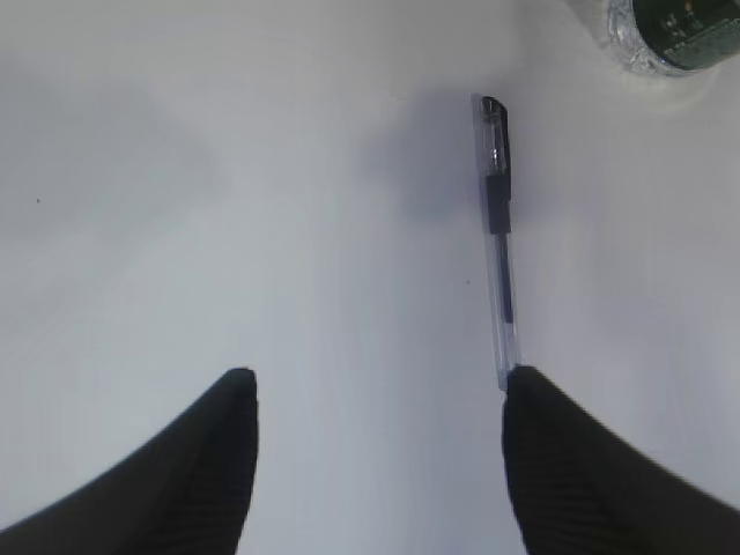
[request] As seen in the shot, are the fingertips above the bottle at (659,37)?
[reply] no
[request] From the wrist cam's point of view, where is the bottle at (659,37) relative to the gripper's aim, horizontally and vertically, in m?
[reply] right: 0.127 m / up: 0.073 m
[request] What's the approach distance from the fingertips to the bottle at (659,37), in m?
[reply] 0.178 m
